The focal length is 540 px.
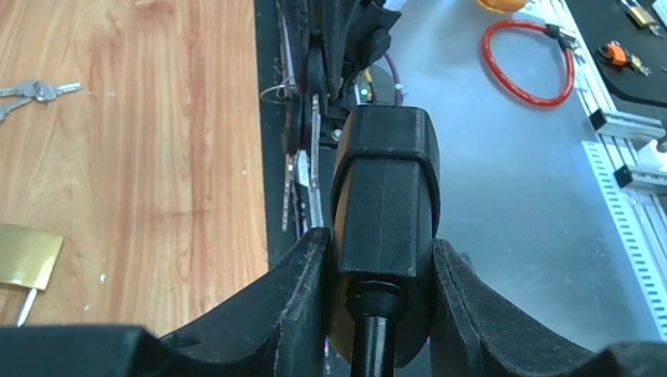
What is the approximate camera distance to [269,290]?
10.2 centimetres

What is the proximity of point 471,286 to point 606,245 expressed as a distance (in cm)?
68.6

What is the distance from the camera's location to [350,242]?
0.112 meters

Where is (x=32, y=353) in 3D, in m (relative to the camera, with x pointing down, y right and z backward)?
(0.011, -0.019, -0.036)

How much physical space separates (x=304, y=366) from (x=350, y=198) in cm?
3.6

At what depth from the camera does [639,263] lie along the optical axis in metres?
0.702

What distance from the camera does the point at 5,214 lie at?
450 millimetres

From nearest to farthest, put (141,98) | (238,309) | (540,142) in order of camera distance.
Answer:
(238,309)
(141,98)
(540,142)

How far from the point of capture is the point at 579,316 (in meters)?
0.614

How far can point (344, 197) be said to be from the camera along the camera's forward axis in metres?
0.121

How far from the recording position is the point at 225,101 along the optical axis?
588mm

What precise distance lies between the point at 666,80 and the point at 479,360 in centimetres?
120.1

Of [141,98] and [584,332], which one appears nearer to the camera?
[141,98]

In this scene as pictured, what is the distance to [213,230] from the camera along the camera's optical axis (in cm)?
50.6

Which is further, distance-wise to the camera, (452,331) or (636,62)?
(636,62)

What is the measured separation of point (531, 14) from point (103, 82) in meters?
0.737

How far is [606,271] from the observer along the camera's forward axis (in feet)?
2.198

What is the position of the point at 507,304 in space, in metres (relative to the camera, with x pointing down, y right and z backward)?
(0.021, 0.031, -0.095)

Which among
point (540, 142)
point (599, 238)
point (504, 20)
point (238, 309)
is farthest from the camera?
point (504, 20)

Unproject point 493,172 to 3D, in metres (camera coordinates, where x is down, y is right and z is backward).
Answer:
(-0.021, 0.209, -0.684)

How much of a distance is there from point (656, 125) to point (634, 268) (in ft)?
0.995

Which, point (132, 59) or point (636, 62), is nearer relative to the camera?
point (132, 59)

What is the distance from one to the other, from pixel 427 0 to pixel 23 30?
21.78 inches
